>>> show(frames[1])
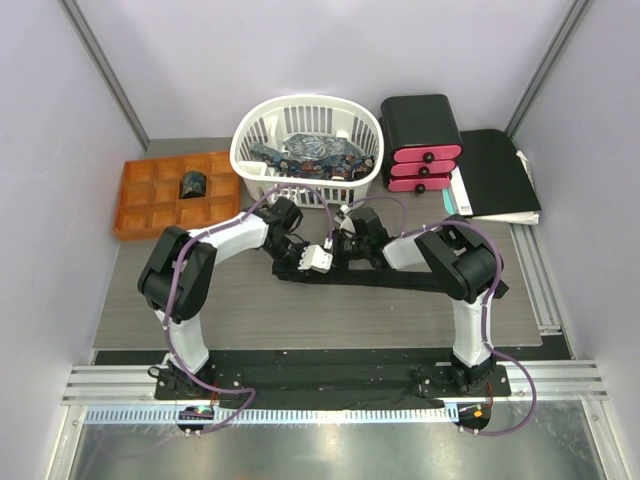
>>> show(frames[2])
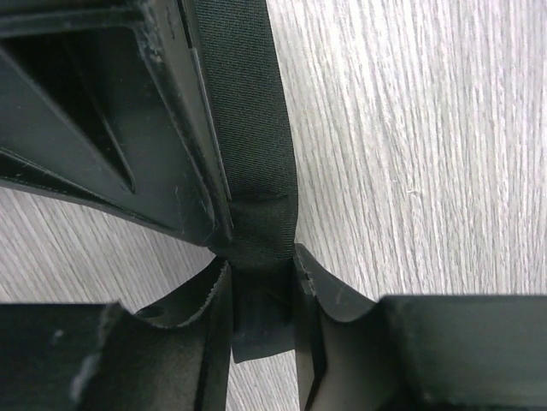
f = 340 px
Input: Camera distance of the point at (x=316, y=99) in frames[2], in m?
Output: approx. 0.131 m
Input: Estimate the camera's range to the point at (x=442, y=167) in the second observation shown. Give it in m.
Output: approx. 0.141 m
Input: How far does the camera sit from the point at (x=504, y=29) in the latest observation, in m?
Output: approx. 0.124 m
